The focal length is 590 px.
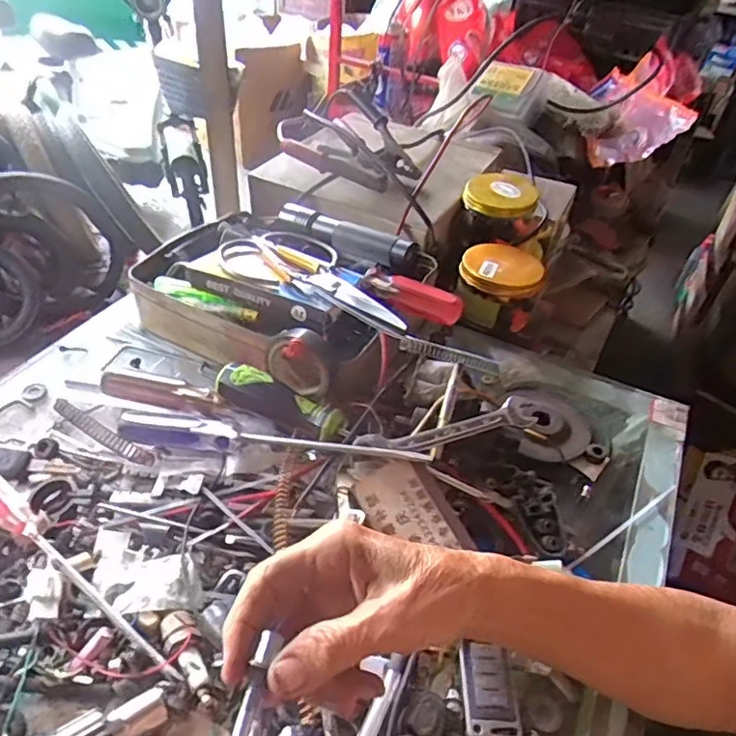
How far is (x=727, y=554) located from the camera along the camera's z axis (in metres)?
1.22

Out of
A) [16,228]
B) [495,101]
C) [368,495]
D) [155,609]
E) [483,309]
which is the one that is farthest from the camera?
[16,228]

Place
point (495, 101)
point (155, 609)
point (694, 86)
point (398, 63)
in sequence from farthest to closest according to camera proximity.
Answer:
point (398, 63) → point (694, 86) → point (495, 101) → point (155, 609)

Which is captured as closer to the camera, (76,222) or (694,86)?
(694,86)

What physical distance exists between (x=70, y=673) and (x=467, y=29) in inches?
46.42

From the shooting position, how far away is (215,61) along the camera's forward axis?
1.913 feet

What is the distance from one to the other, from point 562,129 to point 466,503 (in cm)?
83.6

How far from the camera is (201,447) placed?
1.429 feet

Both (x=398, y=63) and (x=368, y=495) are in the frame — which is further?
(x=398, y=63)

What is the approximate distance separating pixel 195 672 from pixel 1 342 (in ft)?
6.61

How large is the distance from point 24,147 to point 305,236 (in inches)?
75.57

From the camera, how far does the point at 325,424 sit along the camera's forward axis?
1.419 feet

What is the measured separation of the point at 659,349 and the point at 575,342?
3.405ft

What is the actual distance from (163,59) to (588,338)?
228.6 cm

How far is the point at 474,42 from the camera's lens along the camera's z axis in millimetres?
1146

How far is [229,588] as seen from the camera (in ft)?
1.22

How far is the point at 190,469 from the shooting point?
431 mm

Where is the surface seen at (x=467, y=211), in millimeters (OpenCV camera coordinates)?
(115, -180, 672)

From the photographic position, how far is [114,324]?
0.57 m

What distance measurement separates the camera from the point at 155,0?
2346 millimetres

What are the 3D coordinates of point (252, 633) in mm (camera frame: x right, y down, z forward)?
(-52, 119, 263)

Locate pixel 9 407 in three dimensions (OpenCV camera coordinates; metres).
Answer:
(-0.295, 0.032, 0.482)
